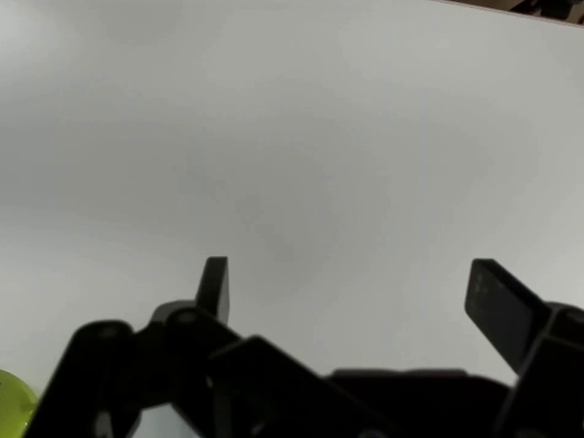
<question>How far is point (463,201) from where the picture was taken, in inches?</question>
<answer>13.7 in</answer>
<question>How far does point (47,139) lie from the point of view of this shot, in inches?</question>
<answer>12.9 in</answer>
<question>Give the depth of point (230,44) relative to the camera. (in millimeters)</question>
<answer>325 mm</answer>
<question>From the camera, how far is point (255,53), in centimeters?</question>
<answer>32.6 cm</answer>
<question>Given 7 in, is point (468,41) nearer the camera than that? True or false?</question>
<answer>false</answer>
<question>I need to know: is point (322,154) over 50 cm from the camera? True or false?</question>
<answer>false</answer>
